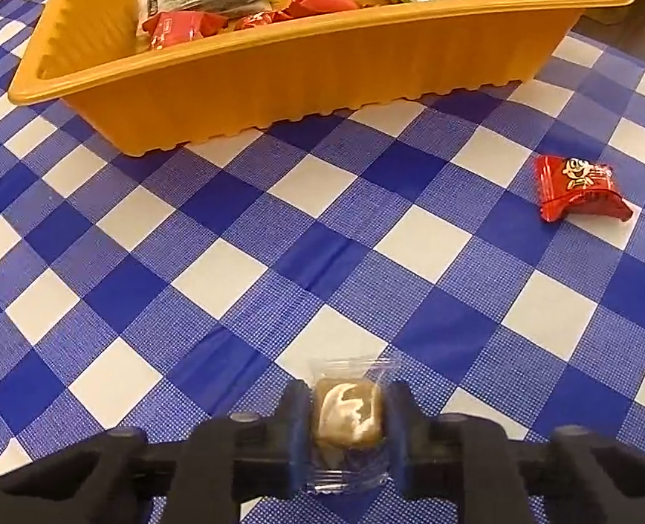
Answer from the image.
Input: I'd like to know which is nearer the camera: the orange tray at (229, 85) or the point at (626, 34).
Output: orange tray at (229, 85)
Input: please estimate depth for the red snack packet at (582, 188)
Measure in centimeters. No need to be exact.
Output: 20
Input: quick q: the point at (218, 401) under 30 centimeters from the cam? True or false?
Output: true
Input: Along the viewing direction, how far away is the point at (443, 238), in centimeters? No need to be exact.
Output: 21
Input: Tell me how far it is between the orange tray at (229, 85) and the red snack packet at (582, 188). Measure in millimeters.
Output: 150
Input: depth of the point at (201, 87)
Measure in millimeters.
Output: 219
